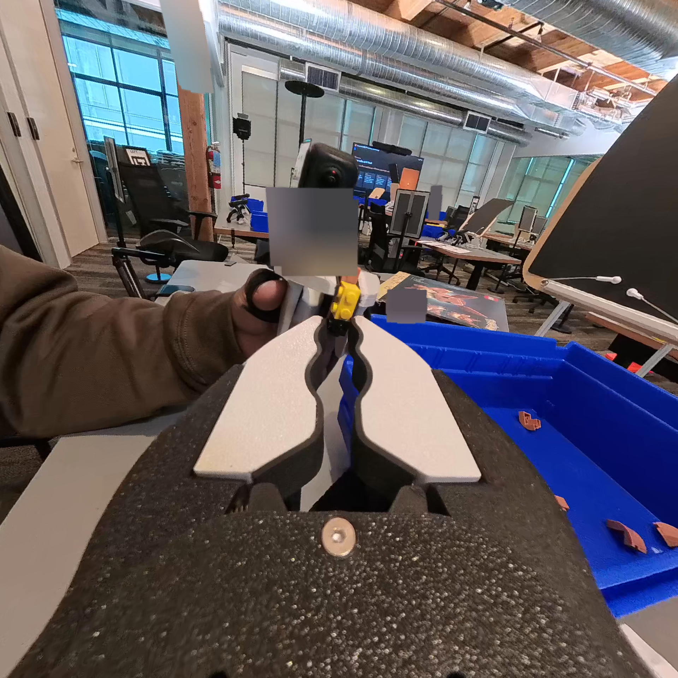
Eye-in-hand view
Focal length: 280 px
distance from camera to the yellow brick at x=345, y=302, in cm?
13.1 centimeters.
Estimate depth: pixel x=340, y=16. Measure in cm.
358.4 centimeters.
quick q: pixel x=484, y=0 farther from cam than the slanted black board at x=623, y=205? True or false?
True.
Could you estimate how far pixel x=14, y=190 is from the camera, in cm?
234.3 centimeters.
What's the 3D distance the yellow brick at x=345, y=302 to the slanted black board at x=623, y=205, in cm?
54.5 centimeters.
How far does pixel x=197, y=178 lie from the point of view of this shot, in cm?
263.6 centimeters.
